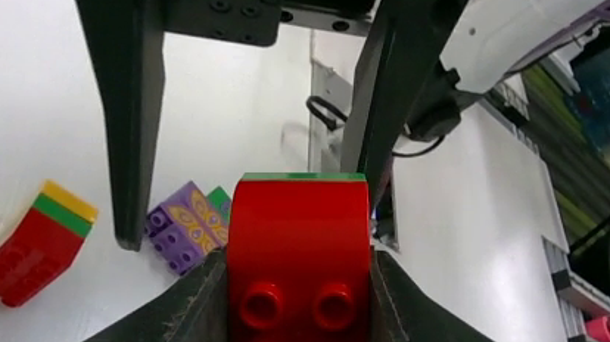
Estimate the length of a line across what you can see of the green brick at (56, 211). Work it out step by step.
Actual size ~ 3.0 cm
Endpoints: (36, 199), (88, 231)
Size in pixels = sqrt((88 - 36)**2 + (231 - 199)**2) = 61 px
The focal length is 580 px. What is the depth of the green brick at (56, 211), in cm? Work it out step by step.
Depth = focal length * actual size / size in pixels = 580 * 3.0 / 61 = 28.5 cm
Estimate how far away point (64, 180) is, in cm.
37.5
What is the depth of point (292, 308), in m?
0.129
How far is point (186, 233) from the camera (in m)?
0.391
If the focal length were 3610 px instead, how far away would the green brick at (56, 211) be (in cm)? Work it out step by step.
Depth = focal length * actual size / size in pixels = 3610 * 3.0 / 61 = 177.5 cm
